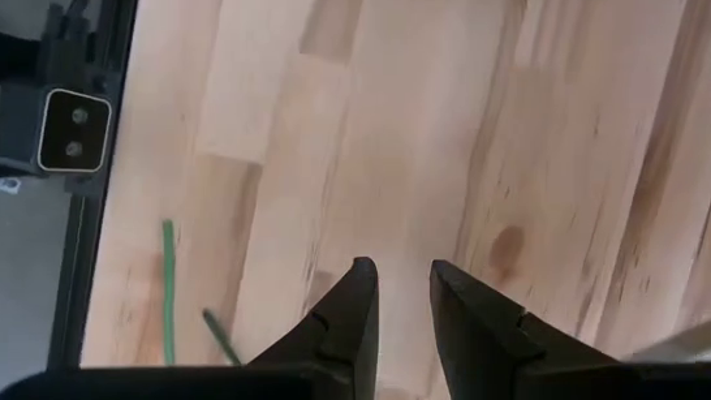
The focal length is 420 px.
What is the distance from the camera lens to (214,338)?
0.878 ft

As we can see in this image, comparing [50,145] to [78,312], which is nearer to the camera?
[50,145]

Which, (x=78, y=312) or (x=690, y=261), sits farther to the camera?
(x=78, y=312)

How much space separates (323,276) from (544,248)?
0.442 feet

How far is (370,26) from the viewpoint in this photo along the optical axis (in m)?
0.247

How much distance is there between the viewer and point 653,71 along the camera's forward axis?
0.774ft

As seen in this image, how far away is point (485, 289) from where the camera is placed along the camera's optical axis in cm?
8.4

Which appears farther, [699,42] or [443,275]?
[699,42]

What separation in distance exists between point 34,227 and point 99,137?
1.022m

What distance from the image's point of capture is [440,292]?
0.093 m

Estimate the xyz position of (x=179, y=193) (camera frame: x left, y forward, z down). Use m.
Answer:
(0.109, 0.263, -0.004)

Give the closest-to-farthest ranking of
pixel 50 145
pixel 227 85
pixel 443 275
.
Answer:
pixel 443 275 < pixel 50 145 < pixel 227 85

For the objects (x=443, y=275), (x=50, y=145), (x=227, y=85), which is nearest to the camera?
(x=443, y=275)

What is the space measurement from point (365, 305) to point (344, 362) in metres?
0.020

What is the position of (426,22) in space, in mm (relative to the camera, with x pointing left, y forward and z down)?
(-42, 245, -103)

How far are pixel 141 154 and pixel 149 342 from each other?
119 millimetres

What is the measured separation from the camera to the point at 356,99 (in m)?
0.251

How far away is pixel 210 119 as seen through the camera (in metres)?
0.259

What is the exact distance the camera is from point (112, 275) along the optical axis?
0.270 m

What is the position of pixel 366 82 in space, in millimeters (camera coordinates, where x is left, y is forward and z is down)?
(-7, 250, -69)

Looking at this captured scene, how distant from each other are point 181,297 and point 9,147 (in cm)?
12.0

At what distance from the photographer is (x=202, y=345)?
10.57 inches

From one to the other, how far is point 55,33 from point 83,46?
17 mm
